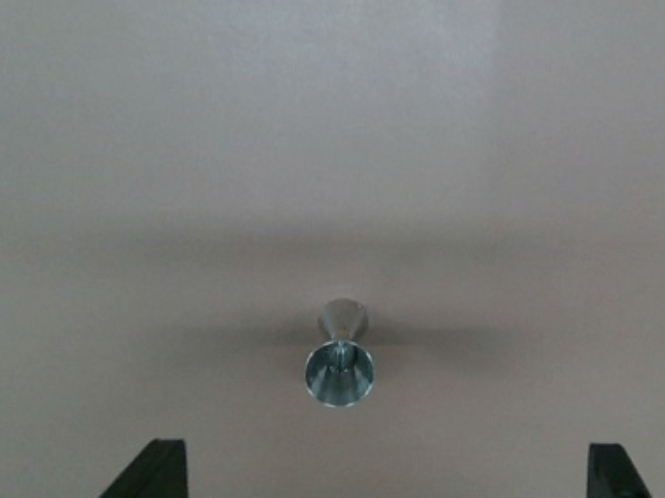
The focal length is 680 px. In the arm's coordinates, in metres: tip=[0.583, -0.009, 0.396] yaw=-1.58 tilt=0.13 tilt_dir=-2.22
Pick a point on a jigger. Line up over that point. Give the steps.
Jigger: at (341, 356)
Where the gripper would land: (370, 193)
Offset right in the image ~ -0.026 m
Offset up in the image ~ -0.108 m
Image right, in the arm's axes = (cos(yaw), sin(yaw)) = (cos(-1.58), sin(-1.58)) = (-0.009, -1.000)
Image up, in the arm's axes = (-sin(yaw), cos(yaw)) = (1.000, -0.009)
Move = offset right * image right + offset up * image up = -0.026 * (-0.009, -1.000) + (-0.108) * (1.000, -0.009) = (-0.108, 0.027) m
New position = tip + move = (0.583, -0.009) + (-0.108, 0.027) = (0.475, 0.018) m
Distance to move = sqrt((-0.108)**2 + 0.027**2) = 0.111 m
Already lined up (within 0.02 m)? 0.111 >= 0.02, so no
